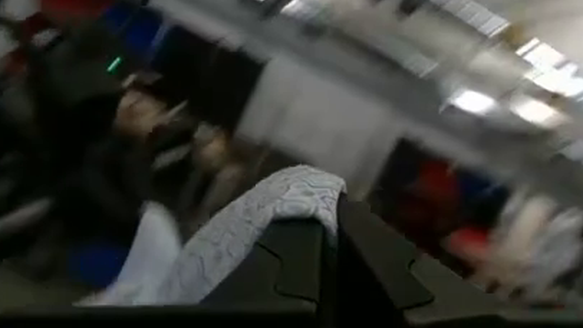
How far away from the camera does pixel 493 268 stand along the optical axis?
3.719 m

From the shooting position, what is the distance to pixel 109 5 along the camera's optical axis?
14.273 ft

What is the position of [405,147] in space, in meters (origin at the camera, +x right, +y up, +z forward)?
(1.149, 0.172, 4.721)

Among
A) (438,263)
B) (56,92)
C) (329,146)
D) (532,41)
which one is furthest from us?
(329,146)

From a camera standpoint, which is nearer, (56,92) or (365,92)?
(56,92)

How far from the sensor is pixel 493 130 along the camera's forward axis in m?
4.955

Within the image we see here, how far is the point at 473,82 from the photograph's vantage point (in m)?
4.895

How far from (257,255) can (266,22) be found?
474.1 cm

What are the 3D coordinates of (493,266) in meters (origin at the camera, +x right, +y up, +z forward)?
(1.580, -0.800, 3.736)

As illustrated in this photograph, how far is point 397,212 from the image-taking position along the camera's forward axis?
457.3 centimetres

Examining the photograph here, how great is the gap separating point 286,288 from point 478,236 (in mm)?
4531

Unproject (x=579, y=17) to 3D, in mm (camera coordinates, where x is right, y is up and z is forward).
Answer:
(2133, 1081, 3395)

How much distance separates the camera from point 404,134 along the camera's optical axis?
486.6cm

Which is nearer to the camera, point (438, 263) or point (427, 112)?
point (438, 263)

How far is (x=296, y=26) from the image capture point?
462.9 centimetres

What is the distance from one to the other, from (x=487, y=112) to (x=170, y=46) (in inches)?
131.29

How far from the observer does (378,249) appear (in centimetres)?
7.6

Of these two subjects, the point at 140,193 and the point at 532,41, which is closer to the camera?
the point at 140,193

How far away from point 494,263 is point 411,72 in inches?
81.21

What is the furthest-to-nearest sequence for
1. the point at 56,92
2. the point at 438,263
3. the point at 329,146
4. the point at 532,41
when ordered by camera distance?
the point at 329,146 > the point at 532,41 > the point at 56,92 > the point at 438,263

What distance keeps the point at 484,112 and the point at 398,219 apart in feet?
4.987

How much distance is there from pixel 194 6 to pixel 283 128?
150.2cm

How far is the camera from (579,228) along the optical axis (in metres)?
3.057
